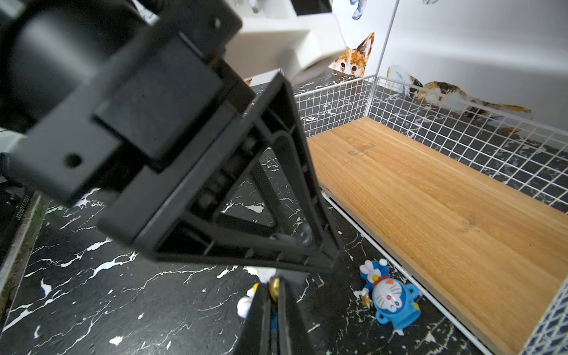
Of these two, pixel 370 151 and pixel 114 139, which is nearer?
pixel 114 139

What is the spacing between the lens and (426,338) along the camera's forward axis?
15.4 centimetres

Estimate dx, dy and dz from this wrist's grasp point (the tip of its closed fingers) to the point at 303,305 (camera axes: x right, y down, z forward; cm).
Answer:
(2.3, 5.2, 7.8)

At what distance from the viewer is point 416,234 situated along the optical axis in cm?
20.4

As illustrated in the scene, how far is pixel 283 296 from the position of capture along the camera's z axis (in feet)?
0.263

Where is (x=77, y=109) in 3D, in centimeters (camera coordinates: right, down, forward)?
(-4.8, -1.6, 4.8)

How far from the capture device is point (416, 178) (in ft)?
0.859

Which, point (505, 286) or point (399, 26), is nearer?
point (505, 286)

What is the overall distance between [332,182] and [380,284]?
0.125 meters

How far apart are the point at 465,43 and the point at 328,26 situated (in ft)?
1.635

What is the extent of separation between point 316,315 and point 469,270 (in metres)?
0.143

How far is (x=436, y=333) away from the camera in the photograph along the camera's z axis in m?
0.157

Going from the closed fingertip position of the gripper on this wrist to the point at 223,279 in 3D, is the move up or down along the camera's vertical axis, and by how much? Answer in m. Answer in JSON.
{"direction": "down", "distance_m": 0.039}

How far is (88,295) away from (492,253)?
0.380 m

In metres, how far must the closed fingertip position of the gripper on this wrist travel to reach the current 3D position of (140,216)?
0.069

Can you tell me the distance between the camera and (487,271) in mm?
176

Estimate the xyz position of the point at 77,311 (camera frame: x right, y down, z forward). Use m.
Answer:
(-0.176, 0.109, 0.175)

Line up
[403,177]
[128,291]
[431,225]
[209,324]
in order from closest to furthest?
1. [209,324]
2. [128,291]
3. [431,225]
4. [403,177]

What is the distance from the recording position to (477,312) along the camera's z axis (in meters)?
0.155

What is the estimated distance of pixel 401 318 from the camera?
0.474 ft

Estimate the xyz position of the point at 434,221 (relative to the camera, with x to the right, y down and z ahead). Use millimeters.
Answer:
(171, 42, 214)

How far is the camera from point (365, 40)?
0.559 metres

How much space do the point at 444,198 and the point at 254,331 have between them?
27.4 cm

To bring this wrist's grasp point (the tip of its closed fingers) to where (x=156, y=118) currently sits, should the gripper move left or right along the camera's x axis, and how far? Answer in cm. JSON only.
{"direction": "left", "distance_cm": 3.3}

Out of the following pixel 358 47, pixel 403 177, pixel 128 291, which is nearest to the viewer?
pixel 128 291

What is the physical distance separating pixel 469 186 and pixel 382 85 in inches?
14.81

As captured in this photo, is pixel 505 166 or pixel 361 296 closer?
pixel 361 296
